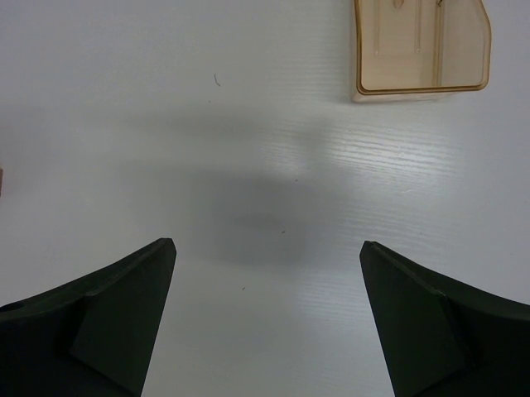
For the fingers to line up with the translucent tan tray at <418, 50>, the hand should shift 0.122 meters to the right.
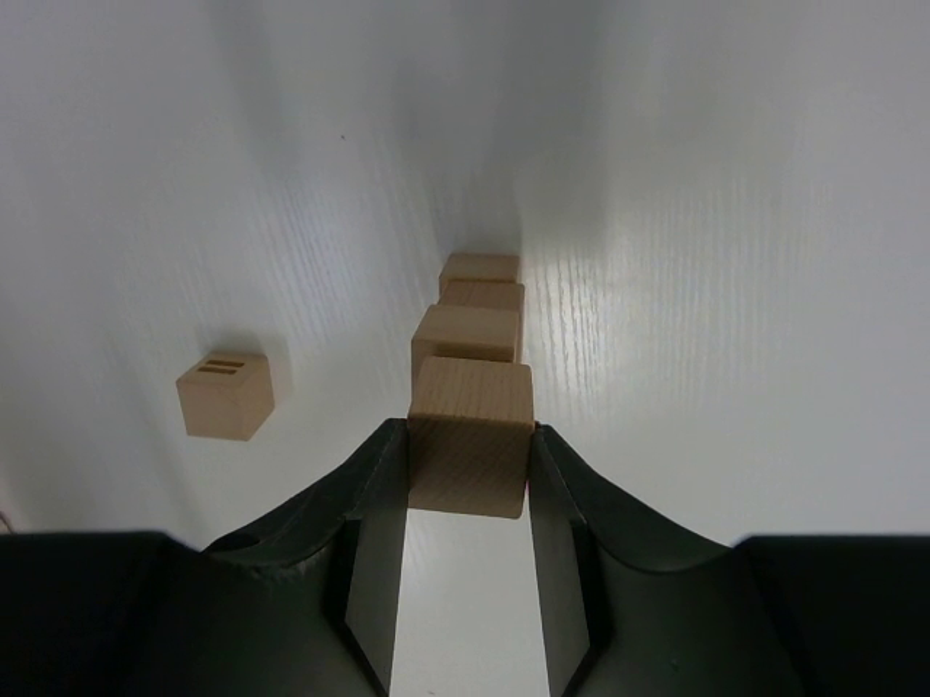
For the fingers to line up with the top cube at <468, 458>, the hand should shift 0.001 meters to the right.
